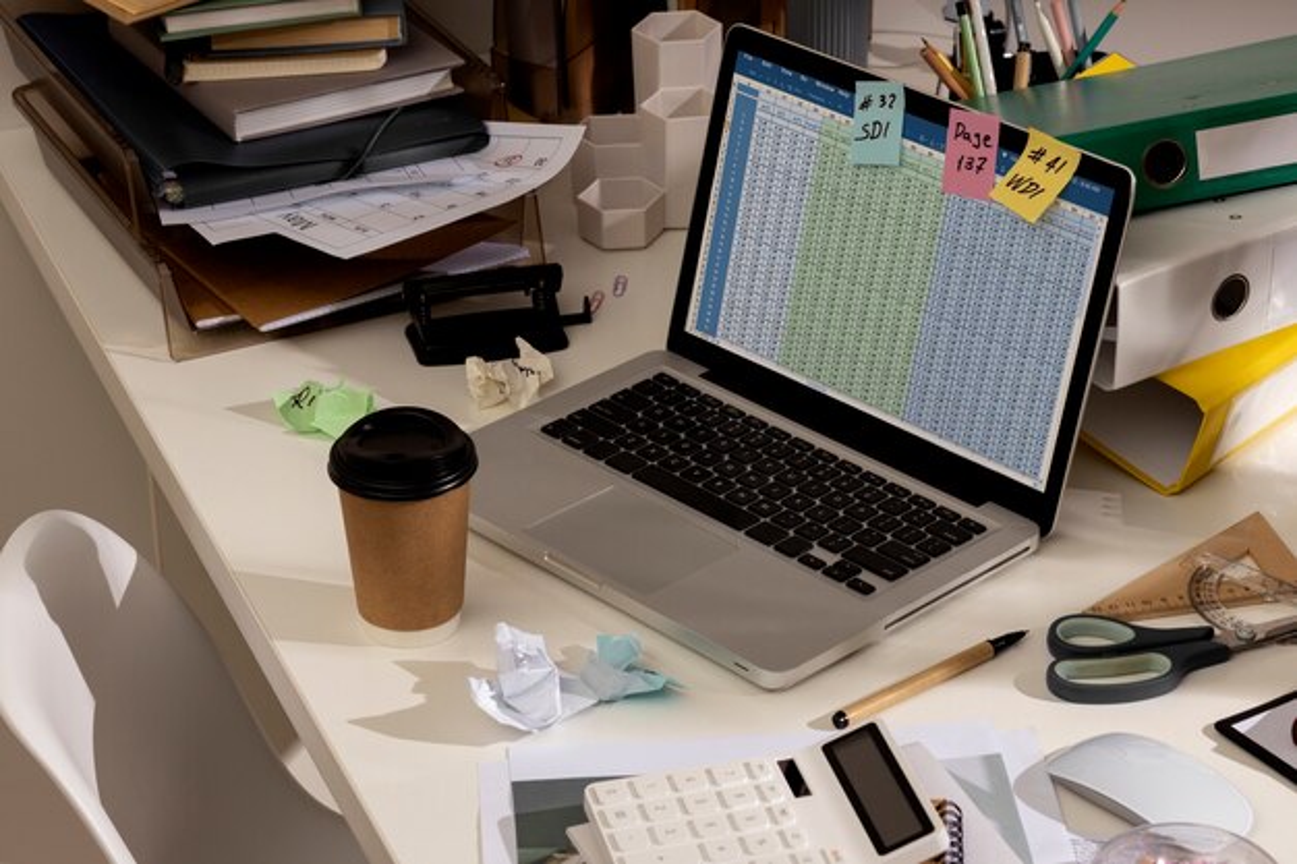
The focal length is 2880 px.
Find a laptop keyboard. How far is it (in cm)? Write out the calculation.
Position in the image: (765, 481)
Opposite edges: (574, 411), (947, 552)
Apparent size = √((947 - 574)² + (552 - 411)²) = 399 px
Actual size ≈ 21.8 cm
Distance from the camera = focal length · actual size / apparent size = 2880 · 21.8 / 399 = 157.4 cm
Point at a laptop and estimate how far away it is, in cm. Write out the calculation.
Position in the image: (819, 388)
Opposite edges: (614, 606), (1086, 158)
Apparent size = √((1086 - 614)² + (606 - 158)²) = 651 px
Actual size ≈ 35.5 cm
Distance from the camera = focal length · actual size / apparent size = 2880 · 35.5 / 651 = 157.1 cm
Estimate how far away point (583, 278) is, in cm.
186.6
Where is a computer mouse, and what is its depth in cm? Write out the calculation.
Position in the image: (1148, 782)
Opposite edges: (1047, 759), (1250, 811)
Apparent size = √((1250 - 1047)² + (811 - 759)²) = 210 px
Actual size ≈ 9.9 cm
Distance from the camera = focal length · actual size / apparent size = 2880 · 9.9 / 210 = 135.8 cm
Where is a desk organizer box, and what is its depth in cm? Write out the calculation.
Position in the image: (651, 137)
Opposite edges: (608, 247), (695, 11)
Apparent size = √((695 - 608)² + (247 - 11)²) = 252 px
Actual size ≈ 16.6 cm
Distance from the camera = focal length · actual size / apparent size = 2880 · 16.6 / 252 = 189.7 cm
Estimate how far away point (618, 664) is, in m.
1.436
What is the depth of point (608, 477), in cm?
159.5
